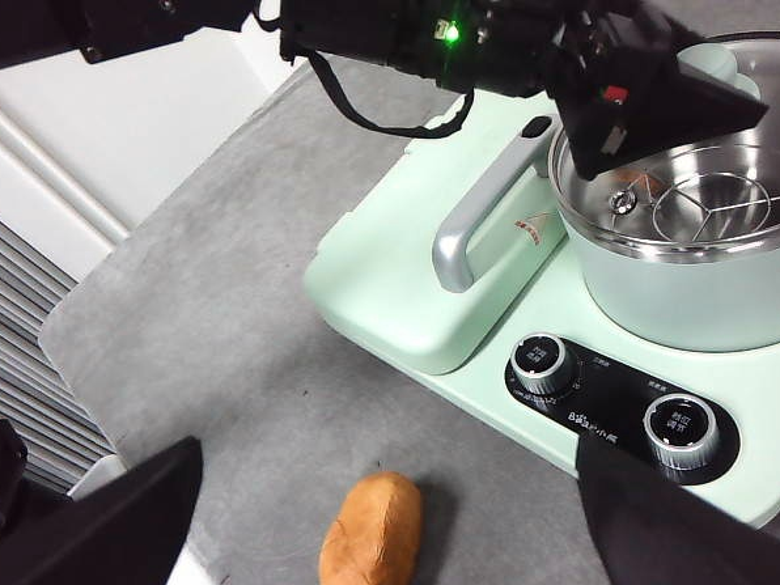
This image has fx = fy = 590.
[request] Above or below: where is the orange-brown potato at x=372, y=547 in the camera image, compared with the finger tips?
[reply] below
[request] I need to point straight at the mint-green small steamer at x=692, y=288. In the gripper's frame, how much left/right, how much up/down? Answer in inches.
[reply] right: 5.8 in and down: 0.8 in
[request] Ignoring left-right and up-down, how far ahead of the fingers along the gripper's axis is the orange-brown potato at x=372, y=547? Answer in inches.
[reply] 7.0 in
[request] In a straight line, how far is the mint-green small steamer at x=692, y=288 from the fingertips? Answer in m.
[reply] 0.225 m
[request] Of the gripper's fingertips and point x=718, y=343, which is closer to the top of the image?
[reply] point x=718, y=343
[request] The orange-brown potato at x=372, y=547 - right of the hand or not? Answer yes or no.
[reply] no
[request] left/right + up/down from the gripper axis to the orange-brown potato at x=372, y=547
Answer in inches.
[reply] left: 0.4 in and down: 7.5 in
